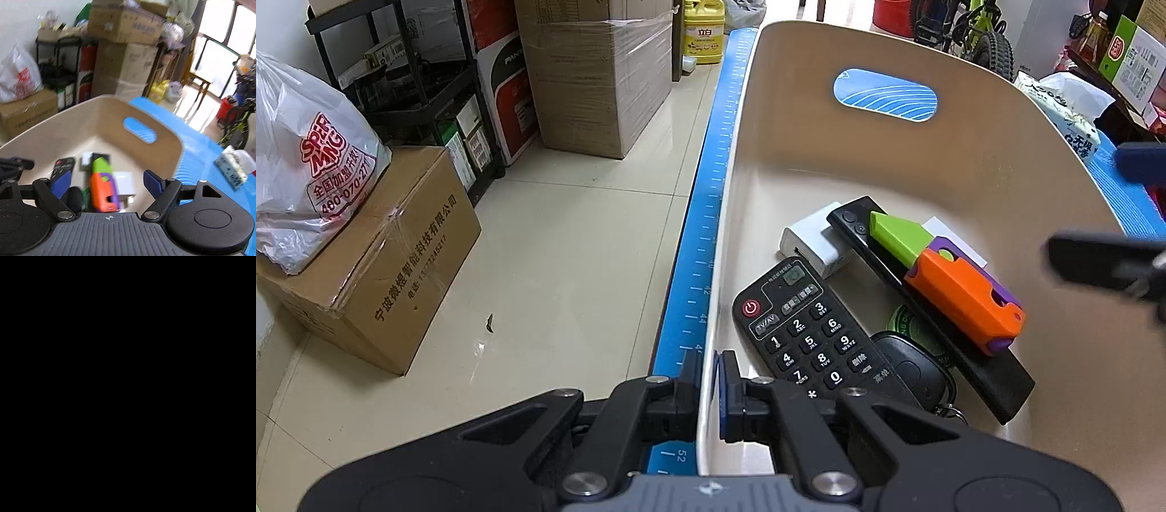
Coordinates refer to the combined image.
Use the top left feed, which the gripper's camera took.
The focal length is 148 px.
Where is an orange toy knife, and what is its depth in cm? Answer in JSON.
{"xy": [103, 194], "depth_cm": 21.5}
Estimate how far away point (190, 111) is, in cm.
164.3
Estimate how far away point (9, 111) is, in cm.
70.3
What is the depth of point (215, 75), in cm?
213.3
